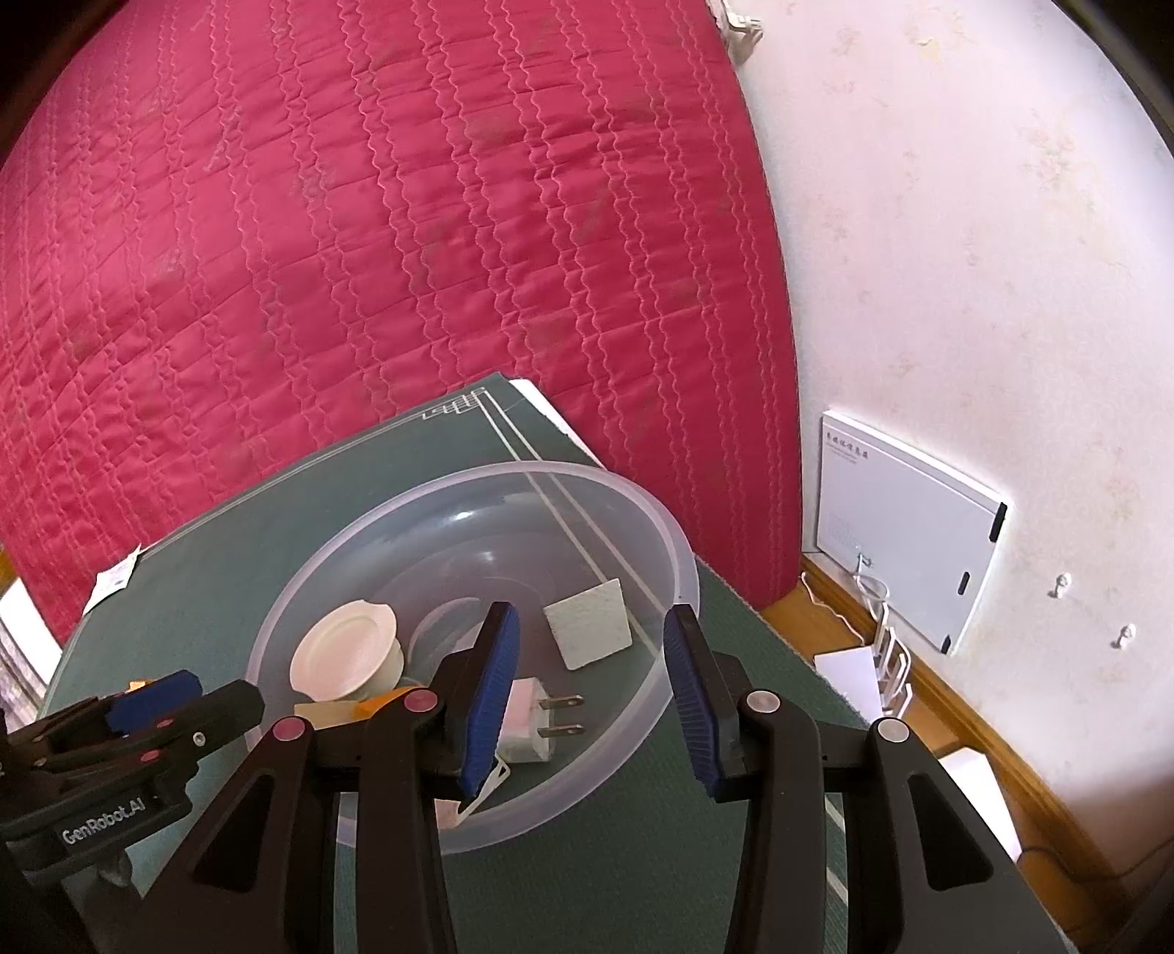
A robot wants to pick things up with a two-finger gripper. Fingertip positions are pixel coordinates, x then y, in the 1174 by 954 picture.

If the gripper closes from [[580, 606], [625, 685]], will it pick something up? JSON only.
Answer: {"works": true}

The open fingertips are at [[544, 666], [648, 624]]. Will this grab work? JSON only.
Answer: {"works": true}

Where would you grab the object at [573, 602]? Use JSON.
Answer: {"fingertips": [[542, 669], [649, 620]]}

